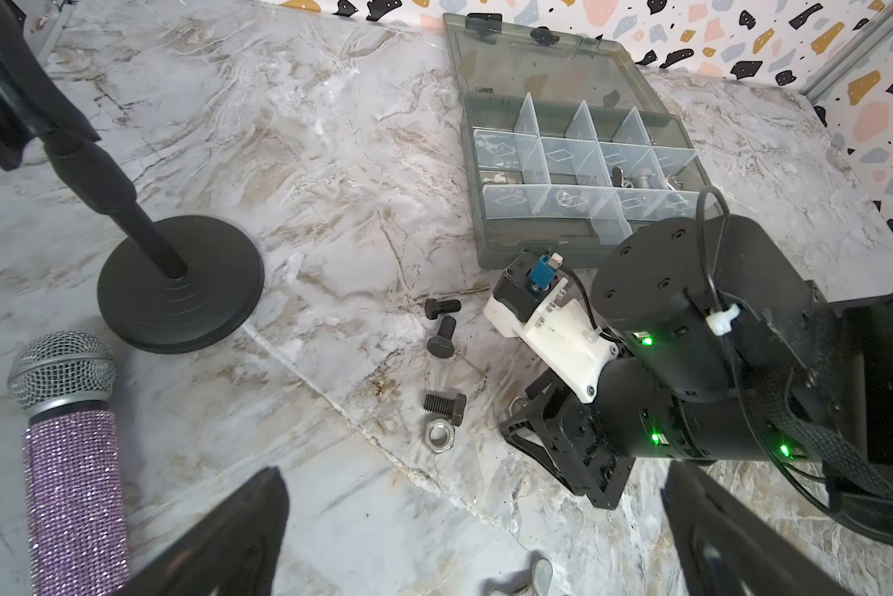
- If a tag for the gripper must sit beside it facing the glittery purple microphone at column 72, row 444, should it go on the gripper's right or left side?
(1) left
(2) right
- 1
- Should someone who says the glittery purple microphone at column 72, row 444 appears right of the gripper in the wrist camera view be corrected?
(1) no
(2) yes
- 2
